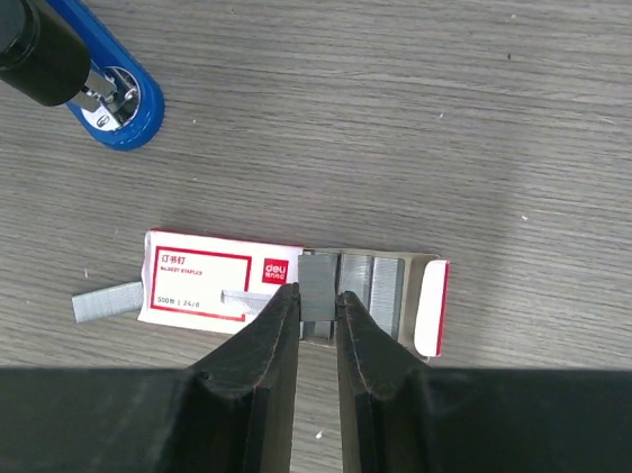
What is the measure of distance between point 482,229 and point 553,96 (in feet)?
0.197

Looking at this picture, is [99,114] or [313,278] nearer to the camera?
[313,278]

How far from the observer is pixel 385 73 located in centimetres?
18.4

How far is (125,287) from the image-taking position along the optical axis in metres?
0.197

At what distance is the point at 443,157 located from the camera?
0.179 m

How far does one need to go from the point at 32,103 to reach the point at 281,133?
0.122m

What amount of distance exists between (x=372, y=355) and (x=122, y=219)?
0.153 meters

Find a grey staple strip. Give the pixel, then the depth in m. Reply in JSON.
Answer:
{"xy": [316, 273], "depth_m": 0.168}

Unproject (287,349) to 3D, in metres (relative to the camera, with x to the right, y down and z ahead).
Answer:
(-0.006, 0.024, 0.094)

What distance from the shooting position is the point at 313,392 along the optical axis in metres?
0.183

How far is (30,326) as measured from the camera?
0.674 feet

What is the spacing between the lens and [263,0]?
7.66 inches

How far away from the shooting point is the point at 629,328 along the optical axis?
0.540 ft

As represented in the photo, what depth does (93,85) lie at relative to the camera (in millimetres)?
172

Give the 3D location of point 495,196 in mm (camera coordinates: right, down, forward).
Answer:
(72, -16, 175)

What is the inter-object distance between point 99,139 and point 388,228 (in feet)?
0.432

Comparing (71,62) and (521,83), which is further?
(521,83)
